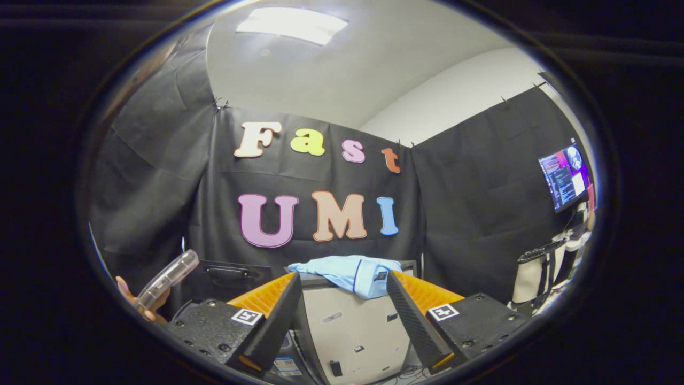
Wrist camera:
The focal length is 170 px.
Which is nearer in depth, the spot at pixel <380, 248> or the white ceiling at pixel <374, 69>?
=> The spot at pixel <380, 248>.
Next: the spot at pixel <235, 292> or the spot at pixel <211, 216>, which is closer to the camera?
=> The spot at pixel <235, 292>.
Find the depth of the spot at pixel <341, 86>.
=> 6.3 feet.
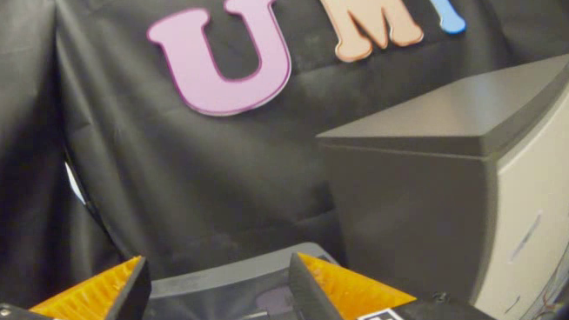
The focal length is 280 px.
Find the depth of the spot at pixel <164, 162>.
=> 1.8 feet.
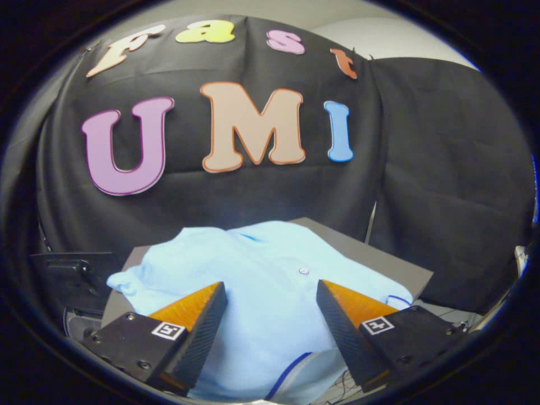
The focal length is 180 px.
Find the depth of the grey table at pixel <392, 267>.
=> 0.6 feet.
